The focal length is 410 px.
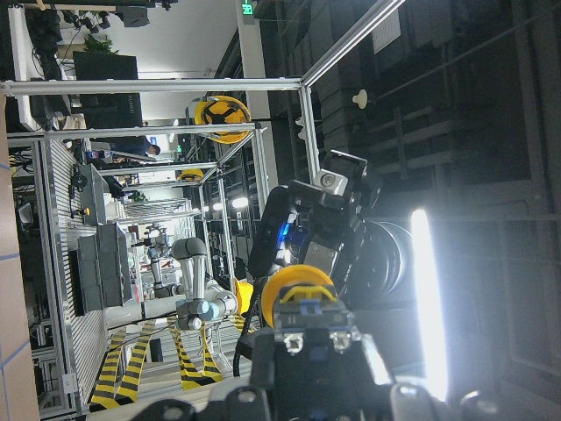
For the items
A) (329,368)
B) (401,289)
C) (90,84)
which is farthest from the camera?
(90,84)

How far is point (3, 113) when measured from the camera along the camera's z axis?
110.0cm

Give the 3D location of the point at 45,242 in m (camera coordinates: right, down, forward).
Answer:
(-0.993, 0.136, 1.680)

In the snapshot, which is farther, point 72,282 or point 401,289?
point 72,282

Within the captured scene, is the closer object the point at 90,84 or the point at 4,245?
the point at 4,245

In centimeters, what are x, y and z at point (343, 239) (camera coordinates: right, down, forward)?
(3.6, 1.9, 25.0)

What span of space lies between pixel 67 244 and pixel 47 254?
0.606 ft

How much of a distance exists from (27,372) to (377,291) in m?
1.192

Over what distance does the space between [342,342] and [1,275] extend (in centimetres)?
112.8

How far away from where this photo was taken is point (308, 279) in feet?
0.662

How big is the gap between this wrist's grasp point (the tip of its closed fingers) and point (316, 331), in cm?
2.6

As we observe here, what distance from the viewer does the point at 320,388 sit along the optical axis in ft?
0.434

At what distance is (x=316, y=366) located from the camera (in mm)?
135

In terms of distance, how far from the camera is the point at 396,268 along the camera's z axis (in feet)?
1.072

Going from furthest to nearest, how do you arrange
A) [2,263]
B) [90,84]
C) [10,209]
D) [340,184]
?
[90,84] > [10,209] > [2,263] > [340,184]

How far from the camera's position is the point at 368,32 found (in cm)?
94.2

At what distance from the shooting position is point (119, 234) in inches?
82.54

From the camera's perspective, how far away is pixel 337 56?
1.067 metres

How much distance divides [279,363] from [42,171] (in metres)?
1.854

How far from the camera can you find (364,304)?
0.322 metres

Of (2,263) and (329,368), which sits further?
(2,263)

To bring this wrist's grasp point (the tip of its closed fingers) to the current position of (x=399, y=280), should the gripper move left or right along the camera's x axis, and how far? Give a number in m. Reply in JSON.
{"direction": "right", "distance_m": 0.093}

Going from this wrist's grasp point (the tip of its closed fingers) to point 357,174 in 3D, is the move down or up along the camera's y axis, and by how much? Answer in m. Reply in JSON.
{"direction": "up", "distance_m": 0.079}

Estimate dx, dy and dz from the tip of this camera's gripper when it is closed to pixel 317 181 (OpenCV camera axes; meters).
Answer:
(0.011, -0.078, 0.116)

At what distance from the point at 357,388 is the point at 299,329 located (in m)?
0.026

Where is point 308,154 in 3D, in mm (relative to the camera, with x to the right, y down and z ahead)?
(85, -189, 1391)
